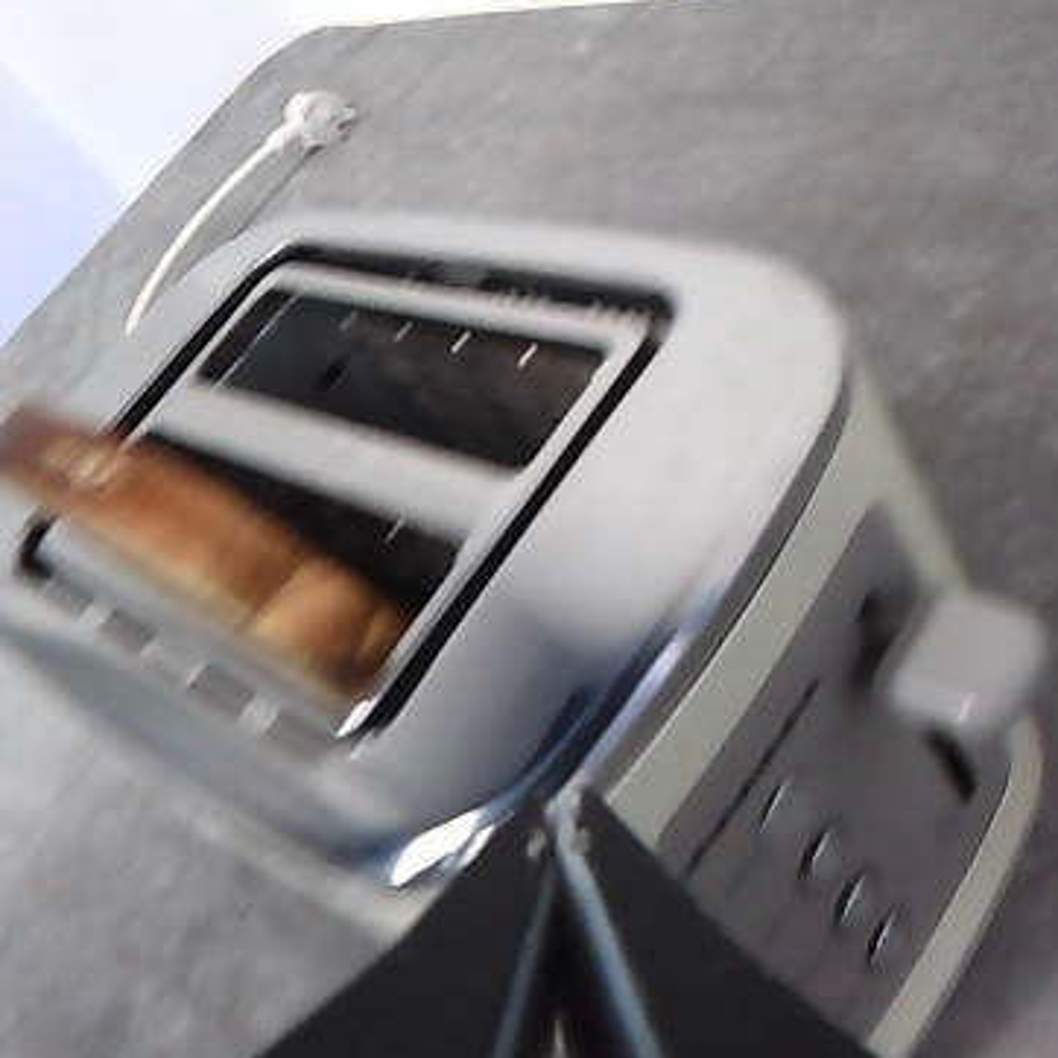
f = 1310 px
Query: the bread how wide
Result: 2.3cm
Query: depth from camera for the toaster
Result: 25.3cm
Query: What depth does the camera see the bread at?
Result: 25.9cm
